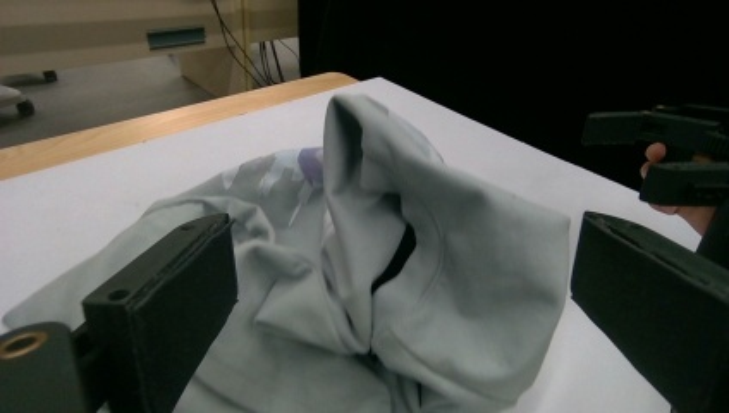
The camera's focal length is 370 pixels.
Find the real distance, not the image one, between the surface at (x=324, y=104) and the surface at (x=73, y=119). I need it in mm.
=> 1341
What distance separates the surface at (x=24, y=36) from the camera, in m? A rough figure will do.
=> 1.12
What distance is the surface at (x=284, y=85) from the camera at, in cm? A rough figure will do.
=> 61
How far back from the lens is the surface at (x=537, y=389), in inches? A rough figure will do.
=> 9
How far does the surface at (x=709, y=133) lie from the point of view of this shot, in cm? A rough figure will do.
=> 25
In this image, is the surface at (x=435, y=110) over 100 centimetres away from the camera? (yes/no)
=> no
